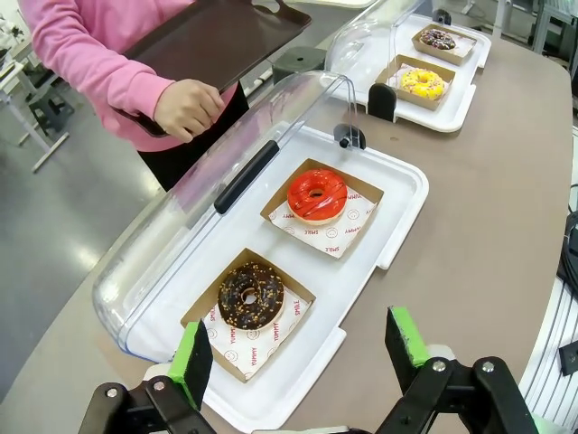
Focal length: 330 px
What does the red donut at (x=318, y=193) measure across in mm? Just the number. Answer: 88
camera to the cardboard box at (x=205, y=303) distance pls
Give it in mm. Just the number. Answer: 445
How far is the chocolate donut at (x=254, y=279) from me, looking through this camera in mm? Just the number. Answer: 430
